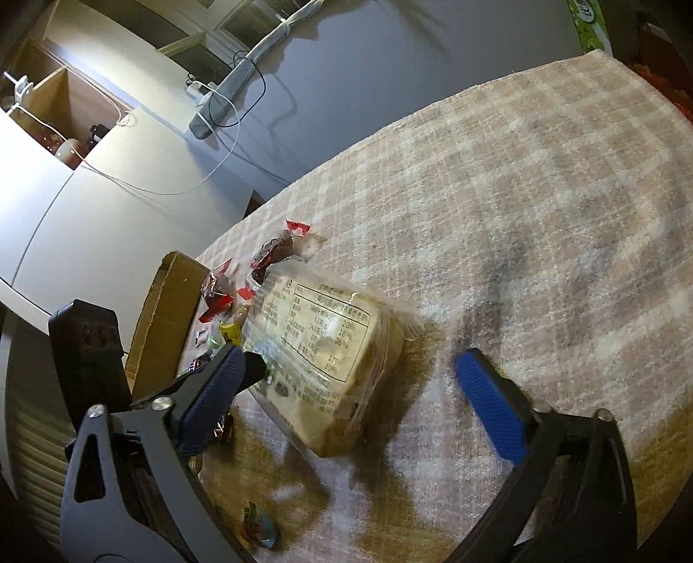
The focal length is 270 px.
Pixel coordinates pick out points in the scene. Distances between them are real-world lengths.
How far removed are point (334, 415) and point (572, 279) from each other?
0.417ft

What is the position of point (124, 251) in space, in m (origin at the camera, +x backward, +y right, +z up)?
(-0.446, -0.505, 0.051)

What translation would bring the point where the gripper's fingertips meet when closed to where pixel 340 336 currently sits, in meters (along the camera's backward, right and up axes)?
(0.009, -0.004, 0.008)

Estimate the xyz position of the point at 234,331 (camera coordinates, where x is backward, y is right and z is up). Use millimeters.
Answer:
(-229, -105, -53)

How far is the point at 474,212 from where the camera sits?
0.467 feet

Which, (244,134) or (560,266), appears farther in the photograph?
(244,134)

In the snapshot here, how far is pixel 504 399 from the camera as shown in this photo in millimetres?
70

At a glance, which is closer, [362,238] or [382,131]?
[362,238]

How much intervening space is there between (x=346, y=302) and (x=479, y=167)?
0.411 ft

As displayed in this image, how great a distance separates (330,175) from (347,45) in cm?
45.8

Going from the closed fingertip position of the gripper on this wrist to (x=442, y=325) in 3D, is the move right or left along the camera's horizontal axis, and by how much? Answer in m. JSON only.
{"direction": "right", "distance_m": 0.047}

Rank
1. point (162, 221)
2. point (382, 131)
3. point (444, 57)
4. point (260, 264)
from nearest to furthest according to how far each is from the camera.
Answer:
1. point (260, 264)
2. point (382, 131)
3. point (444, 57)
4. point (162, 221)

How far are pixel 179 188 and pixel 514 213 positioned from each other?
76.5 cm

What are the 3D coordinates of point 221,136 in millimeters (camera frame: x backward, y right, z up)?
(-655, -378, 412)

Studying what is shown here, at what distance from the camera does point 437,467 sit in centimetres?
9.3

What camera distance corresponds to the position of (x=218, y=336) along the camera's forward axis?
0.269 metres

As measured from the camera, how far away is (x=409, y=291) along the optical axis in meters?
0.150

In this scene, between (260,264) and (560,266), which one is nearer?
(560,266)

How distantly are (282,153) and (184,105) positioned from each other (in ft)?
1.379

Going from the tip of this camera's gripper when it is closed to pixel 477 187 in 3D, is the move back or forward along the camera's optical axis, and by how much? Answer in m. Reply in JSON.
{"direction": "forward", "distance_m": 0.019}

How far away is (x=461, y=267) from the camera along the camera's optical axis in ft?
0.441

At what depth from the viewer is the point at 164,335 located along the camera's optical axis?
314 mm

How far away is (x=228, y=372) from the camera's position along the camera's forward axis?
0.093m

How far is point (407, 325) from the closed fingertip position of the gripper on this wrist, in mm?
34

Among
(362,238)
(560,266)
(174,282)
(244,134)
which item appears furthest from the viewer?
(244,134)

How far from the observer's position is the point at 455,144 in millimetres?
176

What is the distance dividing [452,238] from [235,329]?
0.197m
